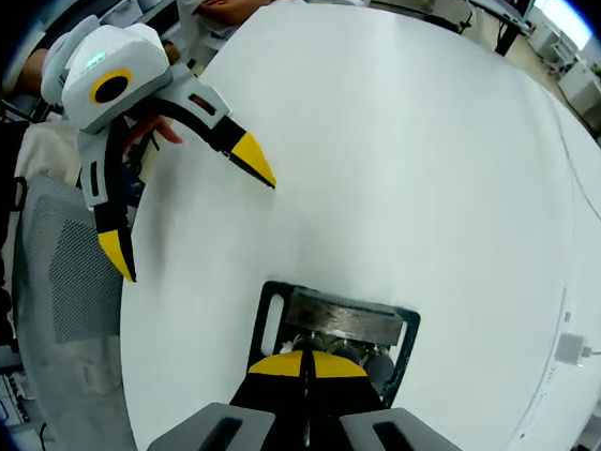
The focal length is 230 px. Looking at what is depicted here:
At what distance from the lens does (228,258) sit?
199 mm

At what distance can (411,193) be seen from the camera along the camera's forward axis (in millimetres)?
191

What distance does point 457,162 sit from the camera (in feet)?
0.628

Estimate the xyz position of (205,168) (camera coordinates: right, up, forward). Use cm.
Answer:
(-10.1, 6.2, 22.3)

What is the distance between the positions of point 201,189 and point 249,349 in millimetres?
164

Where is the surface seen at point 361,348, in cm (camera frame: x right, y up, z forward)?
(4.0, -8.0, 12.9)

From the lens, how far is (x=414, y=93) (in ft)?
0.704

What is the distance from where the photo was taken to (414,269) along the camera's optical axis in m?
0.177

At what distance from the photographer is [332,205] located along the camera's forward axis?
19.7 cm

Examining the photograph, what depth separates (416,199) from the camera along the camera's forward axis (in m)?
0.189

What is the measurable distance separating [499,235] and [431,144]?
0.398ft

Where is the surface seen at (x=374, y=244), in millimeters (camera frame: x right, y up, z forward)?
(63, -16, 186)

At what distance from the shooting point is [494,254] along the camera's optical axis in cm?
16.7

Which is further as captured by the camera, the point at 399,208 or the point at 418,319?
the point at 399,208

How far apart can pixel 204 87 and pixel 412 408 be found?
1.100 feet

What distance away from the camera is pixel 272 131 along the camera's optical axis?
221mm

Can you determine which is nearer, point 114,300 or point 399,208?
point 399,208

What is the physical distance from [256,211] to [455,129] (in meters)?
0.239

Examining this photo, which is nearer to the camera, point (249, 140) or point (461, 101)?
point (249, 140)

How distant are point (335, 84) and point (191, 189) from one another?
0.200m

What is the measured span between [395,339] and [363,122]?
0.656ft
